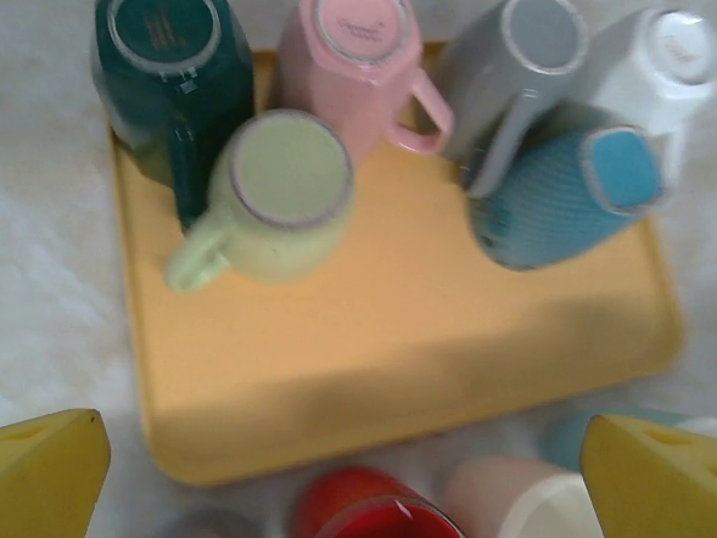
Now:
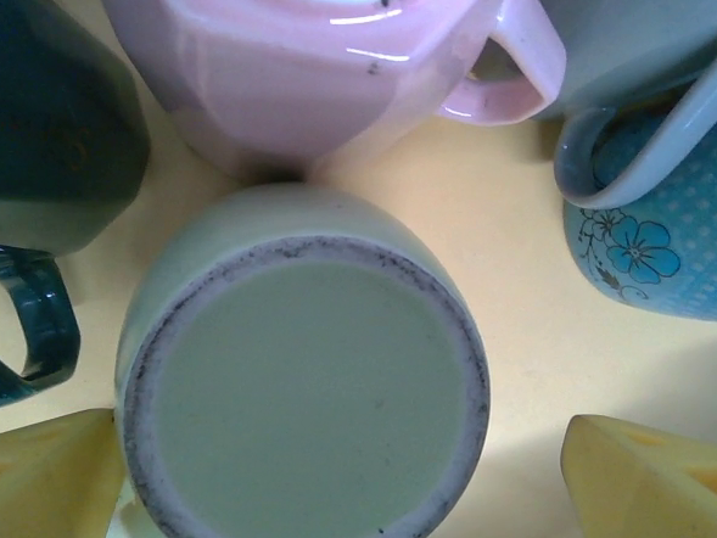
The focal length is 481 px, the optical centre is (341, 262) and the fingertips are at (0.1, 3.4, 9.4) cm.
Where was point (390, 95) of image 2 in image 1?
[372, 96]
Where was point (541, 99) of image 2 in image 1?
[440, 131]
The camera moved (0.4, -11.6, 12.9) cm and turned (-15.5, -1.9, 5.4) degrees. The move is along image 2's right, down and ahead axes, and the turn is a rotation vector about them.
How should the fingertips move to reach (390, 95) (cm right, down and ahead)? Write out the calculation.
In image 1: (372, 96)
Lens distortion: small
Corrected for the turn = (372, 96) rotated by (15.5, 1.9, -5.4) degrees = (369, -73)
Parallax in y = -73 − 95 = -168 px
Pixels from centre = -73 − 262 = -335 px
Depth = (focal length × move down − pixels from centre × move ahead) ÷ parallax = (481 × (-11.6) − (-335) × 12.9) ÷ (-168) = (-5579.6 − (-4321.5)) ÷ (-168) = -1258.1 ÷ (-168) = 7.5 cm
Right of the camera = (x − centre x) × depth ÷ focal length = (390 − 341) × 7.5 ÷ 481 = 0.8 cm
Down from the camera = (y − centre y) × depth ÷ focal length = (95 − 262) × 7.5 ÷ 481 = -2.6 cm
Offset = (right, down, depth) − fingertips = (0.8, -2.6, 7.5) − (0.1, 3.4, 9.4) = (0.7, -6.0, -1.9) cm
If I closed now, would that point be between the fingertips? no
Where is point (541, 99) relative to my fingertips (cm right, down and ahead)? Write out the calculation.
In image 1: (440, 131)
Lens distortion: small
Corrected for the turn = (440, 131) rotated by (15.5, 1.9, -5.4) degrees = (449, -37)
Parallax in y = -37 − 99 = -136 px
Pixels from centre = -37 − 262 = -299 px
Depth = (focal length × move down − pixels from centre × move ahead) ÷ parallax = (481 × (-11.6) − (-299) × 12.9) ÷ (-136) = (-5579.6 − (-3857.1)) ÷ (-136) = -1722.5 ÷ (-136) = 12.7 cm
Right of the camera = (x − centre x) × depth ÷ focal length = (541 − 341) × 12.7 ÷ 481 = 5.3 cm
Down from the camera = (y − centre y) × depth ÷ focal length = (99 − 262) × 12.7 ÷ 481 = -4.3 cm
Offset = (right, down, depth) − fingertips = (5.3, -4.3, 12.7) − (0.1, 3.4, 9.4) = (5.2, -7.7, 3.3) cm
If I closed now, would that point be between the fingertips? no
